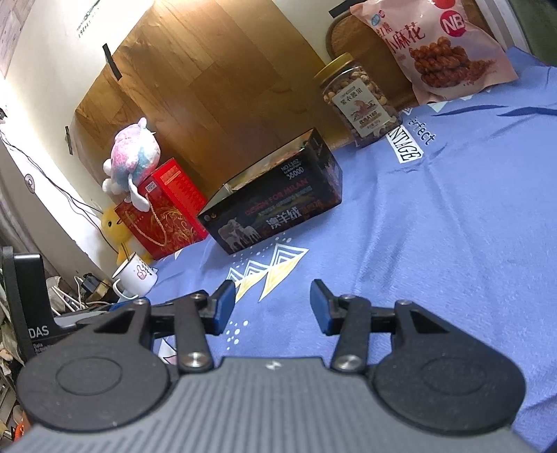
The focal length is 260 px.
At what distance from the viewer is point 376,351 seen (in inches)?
5.13

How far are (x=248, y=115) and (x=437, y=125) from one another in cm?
37.7

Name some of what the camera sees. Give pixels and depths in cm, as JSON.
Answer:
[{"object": "pink snack bag", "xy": [439, 45], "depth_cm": 25.1}]

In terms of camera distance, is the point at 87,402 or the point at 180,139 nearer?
the point at 87,402

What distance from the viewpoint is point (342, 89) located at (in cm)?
36.8

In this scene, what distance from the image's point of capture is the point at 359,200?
0.28 meters

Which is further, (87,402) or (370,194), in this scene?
(370,194)

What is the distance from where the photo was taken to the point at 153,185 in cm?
52.1

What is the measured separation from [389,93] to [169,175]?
49.9 cm

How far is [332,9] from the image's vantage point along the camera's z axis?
0.36m

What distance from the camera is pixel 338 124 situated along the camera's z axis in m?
0.49

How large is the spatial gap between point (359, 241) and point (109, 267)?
86.4cm

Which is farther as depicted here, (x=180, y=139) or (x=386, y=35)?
(x=180, y=139)

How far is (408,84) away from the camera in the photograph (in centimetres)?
39.0

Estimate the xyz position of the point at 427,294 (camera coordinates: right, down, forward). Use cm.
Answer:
(10.2, 4.6, 14.5)

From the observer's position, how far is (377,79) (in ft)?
1.34

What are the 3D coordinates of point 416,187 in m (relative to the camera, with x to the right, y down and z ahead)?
(0.141, -0.037, 0.225)

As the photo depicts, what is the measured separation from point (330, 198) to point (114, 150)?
48.9 cm
